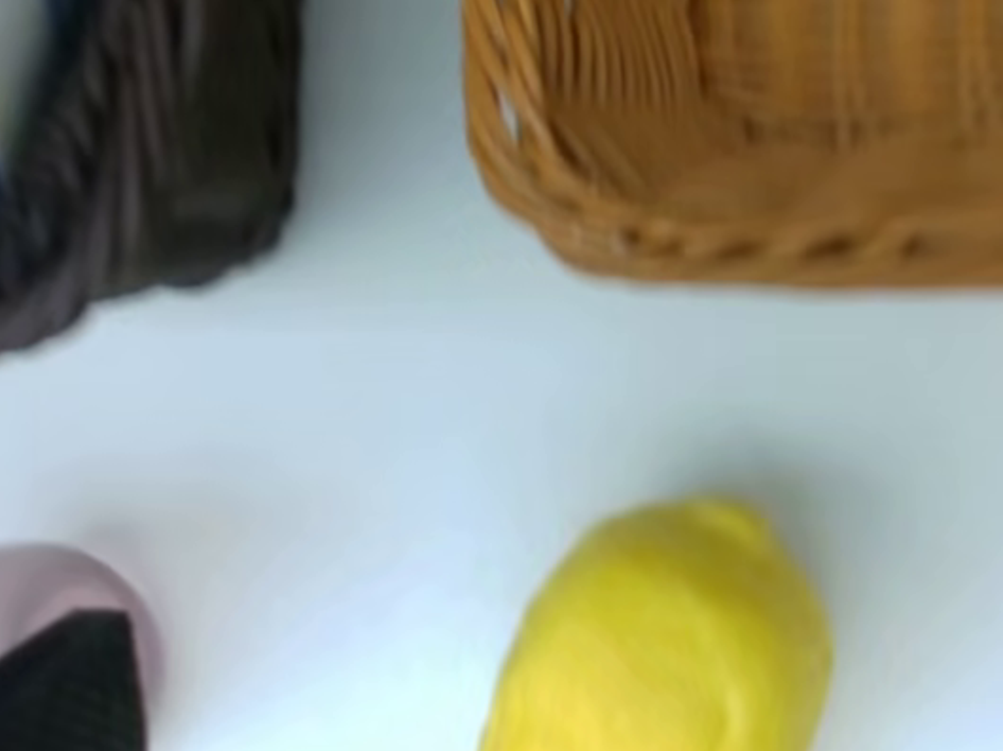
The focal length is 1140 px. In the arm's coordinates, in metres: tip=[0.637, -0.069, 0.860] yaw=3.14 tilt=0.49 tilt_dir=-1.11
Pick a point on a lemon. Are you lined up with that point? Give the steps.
Lemon: at (659, 670)
Where the gripper would land: (691, 571)
Error right in the image ≈ -0.005 m
Error up in the image ≈ -0.016 m
Image right, in the arm's axes = (cos(yaw), sin(yaw)) = (cos(3.14), sin(3.14)) = (-1.000, 0.002)
Image up, in the arm's axes = (-sin(yaw), cos(yaw)) = (-0.002, -1.000)
Move = error right * image right + error up * image up = -0.005 * (-1.000, 0.002) + (-0.016) * (-0.002, -1.000) = (0.005, 0.016) m
Target = tip + move = (0.637, -0.069) + (0.005, 0.016) = (0.642, -0.053) m
Distance to move = sqrt(0.005^2 + 0.016^2) = 0.017 m
Lined up (within 0.02 m)? 0.017 < 0.02, so yes
